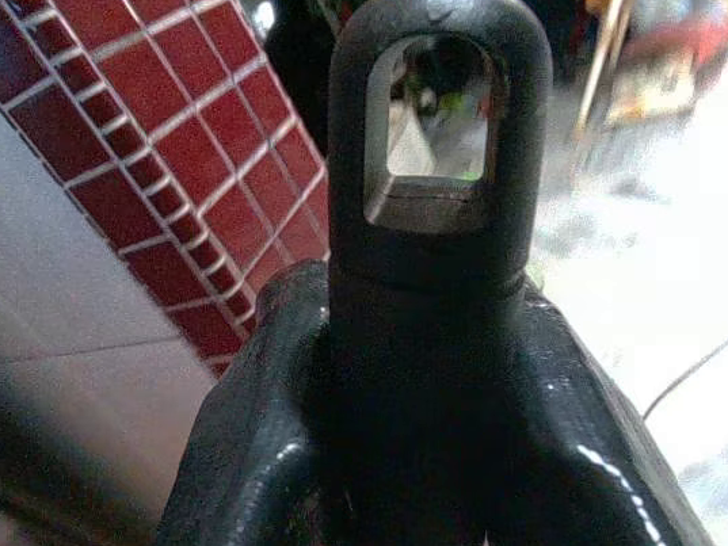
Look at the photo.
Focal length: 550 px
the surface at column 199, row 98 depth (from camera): 0.345 m
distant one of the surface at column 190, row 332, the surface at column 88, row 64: The surface at column 190, row 332
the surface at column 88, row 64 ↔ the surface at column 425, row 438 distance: 0.292 m
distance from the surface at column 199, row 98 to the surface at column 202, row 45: 0.041 m
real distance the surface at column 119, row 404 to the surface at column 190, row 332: 0.169 m
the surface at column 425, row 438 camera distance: 0.064 m
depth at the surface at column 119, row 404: 0.483 m
